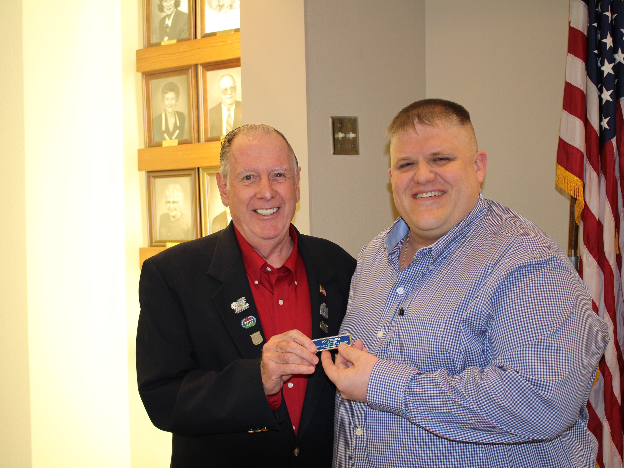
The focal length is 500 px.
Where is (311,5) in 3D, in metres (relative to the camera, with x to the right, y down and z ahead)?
(-0.01, -1.21, 2.67)

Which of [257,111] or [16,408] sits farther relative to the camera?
[16,408]

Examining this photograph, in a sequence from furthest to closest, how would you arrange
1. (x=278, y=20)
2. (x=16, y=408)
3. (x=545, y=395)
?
(x=16, y=408), (x=278, y=20), (x=545, y=395)

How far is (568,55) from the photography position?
2.80m

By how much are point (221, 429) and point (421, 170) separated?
105 cm

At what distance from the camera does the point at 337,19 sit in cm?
278

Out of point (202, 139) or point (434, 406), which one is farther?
point (202, 139)

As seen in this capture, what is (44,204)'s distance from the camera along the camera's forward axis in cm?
340

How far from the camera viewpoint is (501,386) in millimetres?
1264

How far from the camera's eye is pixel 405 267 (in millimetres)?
1777

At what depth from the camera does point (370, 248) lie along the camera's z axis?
80.8 inches

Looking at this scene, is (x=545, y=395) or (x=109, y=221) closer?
(x=545, y=395)

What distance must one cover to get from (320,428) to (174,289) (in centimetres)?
73

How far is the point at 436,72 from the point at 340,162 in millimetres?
1131

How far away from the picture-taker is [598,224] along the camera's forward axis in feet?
8.95

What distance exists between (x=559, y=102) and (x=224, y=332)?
2.47m

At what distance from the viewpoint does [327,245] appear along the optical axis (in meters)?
2.23

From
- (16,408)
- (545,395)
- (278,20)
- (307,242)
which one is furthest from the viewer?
(16,408)

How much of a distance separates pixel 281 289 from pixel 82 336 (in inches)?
91.3

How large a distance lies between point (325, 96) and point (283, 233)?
1.10 meters

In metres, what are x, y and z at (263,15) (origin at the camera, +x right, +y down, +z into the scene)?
(-0.27, -1.20, 2.75)

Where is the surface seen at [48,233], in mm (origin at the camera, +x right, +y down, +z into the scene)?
(-1820, -6, 3419)

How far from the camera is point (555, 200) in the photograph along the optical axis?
10.1 feet
